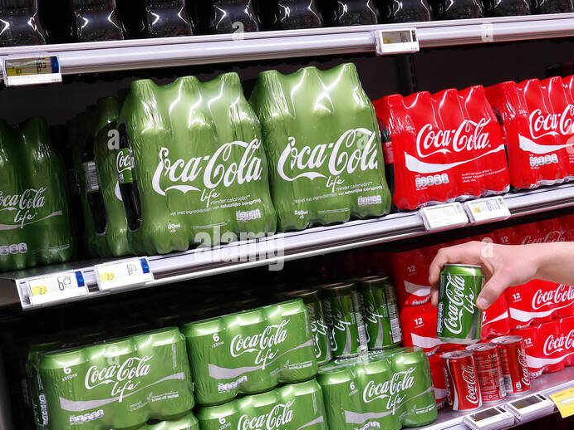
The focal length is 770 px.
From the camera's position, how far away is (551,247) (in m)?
1.80

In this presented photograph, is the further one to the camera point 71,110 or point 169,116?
point 71,110

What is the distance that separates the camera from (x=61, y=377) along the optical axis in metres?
1.64

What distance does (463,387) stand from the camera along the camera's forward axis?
2.18m

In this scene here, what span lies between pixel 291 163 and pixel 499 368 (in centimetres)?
86

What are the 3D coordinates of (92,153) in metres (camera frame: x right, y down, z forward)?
(-0.49, -0.15, 1.93)

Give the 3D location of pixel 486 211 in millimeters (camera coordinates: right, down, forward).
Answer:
(550, -7, 2182)

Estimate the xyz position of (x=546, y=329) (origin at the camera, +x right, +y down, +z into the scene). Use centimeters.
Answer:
(79, 35, 238)

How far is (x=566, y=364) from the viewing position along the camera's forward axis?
2446 millimetres

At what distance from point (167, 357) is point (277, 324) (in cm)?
30

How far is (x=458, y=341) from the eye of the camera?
195 centimetres

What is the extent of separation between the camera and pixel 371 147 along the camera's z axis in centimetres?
209

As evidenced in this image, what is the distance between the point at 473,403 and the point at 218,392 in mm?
784

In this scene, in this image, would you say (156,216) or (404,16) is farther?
(404,16)

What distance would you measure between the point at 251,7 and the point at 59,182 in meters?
0.67

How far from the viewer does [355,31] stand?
2.11 meters

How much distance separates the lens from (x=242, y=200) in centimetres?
189

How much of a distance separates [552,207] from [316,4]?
0.89 meters

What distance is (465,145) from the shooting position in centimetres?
225

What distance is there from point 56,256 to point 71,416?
0.45 metres
